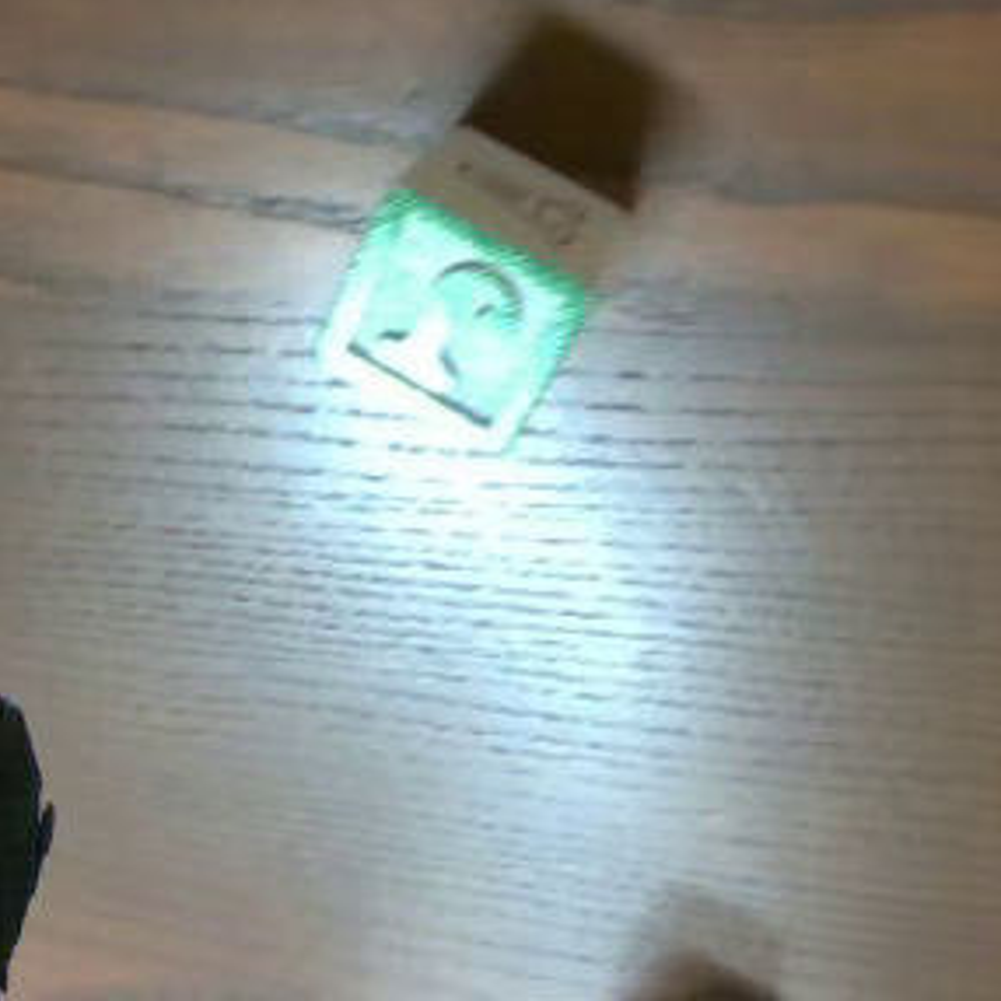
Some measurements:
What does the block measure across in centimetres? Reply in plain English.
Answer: 2.9 centimetres or so.
